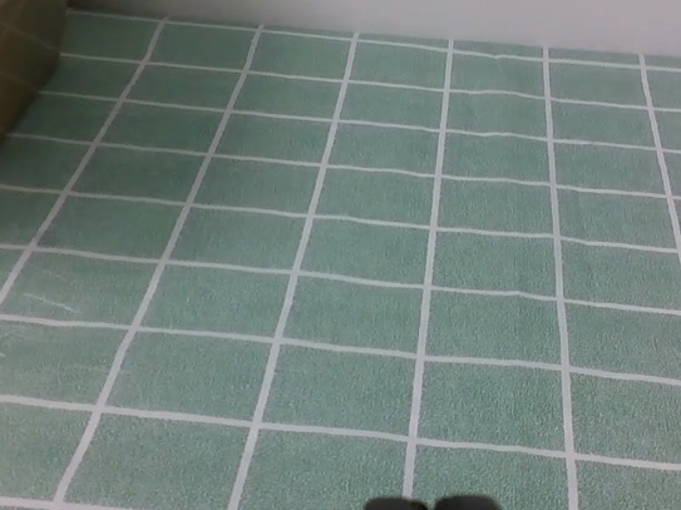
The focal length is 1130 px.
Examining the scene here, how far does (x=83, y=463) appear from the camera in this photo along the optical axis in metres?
0.334

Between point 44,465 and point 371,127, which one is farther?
point 371,127

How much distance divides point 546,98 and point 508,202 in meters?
0.098

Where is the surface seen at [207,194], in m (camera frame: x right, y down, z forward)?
(-0.053, -0.024, 0.455)

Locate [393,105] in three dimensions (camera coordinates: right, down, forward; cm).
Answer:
(2.4, -6.9, 52.6)

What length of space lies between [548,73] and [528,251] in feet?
0.523

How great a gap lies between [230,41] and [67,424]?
0.276 meters

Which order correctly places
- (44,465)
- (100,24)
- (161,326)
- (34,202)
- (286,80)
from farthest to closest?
(100,24) > (286,80) > (34,202) > (161,326) > (44,465)

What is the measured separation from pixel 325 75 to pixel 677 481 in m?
0.284

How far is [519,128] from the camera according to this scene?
51.2 cm

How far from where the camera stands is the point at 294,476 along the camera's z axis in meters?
0.331

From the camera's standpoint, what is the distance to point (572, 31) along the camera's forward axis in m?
0.580

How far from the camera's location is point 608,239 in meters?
0.440

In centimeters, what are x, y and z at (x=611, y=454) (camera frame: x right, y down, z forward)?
(8.3, 6.1, 34.3)

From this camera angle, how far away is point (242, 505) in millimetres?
322

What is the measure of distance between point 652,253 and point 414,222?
0.304ft

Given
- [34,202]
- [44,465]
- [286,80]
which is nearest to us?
[44,465]

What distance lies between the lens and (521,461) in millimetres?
338

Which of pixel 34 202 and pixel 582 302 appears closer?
pixel 582 302

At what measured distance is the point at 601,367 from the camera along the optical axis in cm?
37.5

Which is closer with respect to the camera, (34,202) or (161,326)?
(161,326)

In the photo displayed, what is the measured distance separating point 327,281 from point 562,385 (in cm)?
9.5

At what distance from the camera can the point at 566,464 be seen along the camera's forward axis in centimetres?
33.9
